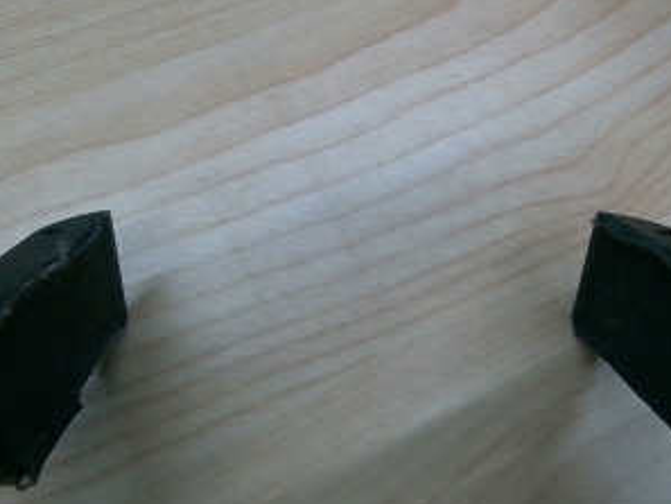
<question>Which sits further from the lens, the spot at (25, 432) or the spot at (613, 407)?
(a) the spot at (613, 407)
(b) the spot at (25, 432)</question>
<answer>(a) the spot at (613, 407)</answer>
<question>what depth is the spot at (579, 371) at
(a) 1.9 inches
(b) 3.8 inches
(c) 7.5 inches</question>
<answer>(b) 3.8 inches</answer>
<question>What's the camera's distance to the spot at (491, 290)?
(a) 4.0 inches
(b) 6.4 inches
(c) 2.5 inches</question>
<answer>(a) 4.0 inches</answer>
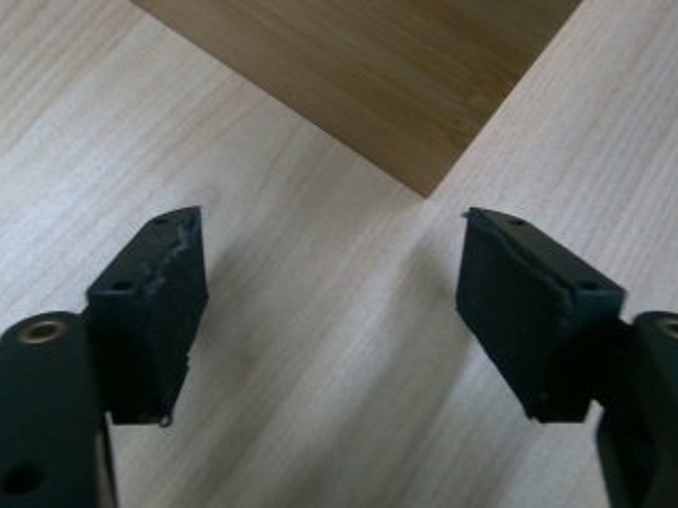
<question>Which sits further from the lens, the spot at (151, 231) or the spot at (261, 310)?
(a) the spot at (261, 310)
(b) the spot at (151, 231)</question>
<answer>(a) the spot at (261, 310)</answer>
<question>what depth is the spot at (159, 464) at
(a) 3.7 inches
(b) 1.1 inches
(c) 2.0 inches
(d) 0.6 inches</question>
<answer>(a) 3.7 inches</answer>
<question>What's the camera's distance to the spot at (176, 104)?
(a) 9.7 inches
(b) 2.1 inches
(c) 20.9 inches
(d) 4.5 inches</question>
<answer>(d) 4.5 inches</answer>
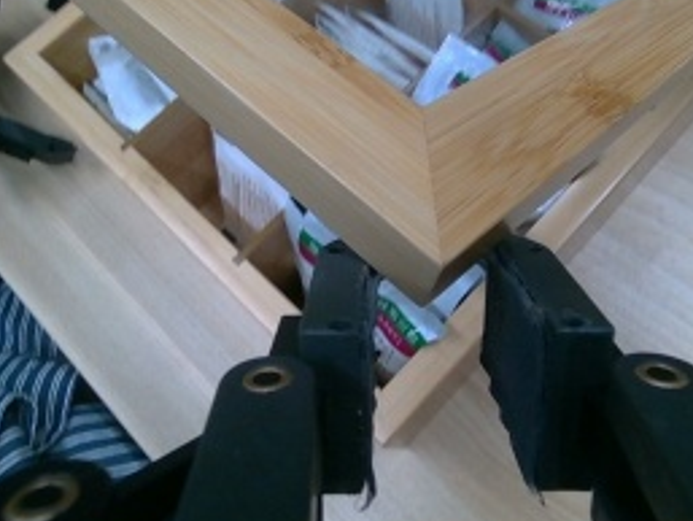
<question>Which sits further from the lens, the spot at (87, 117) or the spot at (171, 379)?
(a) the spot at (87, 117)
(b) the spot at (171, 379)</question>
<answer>(b) the spot at (171, 379)</answer>
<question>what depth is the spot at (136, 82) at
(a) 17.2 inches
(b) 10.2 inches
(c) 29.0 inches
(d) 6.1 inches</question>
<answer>(b) 10.2 inches</answer>
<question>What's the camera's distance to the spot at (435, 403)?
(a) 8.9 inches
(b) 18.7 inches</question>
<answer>(a) 8.9 inches</answer>
